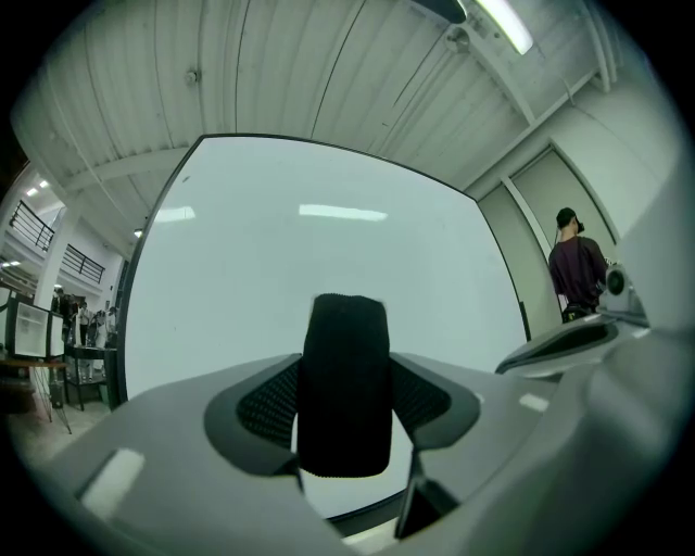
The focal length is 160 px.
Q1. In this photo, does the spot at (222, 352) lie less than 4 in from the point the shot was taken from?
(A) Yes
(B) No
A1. (B)

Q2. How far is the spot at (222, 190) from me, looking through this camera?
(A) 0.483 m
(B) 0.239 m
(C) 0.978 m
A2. (B)

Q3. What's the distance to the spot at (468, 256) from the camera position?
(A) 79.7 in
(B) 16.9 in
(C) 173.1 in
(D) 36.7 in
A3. (B)

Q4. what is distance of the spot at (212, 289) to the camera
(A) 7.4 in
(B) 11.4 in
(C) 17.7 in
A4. (A)

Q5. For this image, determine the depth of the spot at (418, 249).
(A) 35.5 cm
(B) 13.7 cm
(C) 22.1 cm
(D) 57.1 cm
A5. (A)

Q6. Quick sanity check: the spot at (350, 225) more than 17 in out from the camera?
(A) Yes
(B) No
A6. (B)

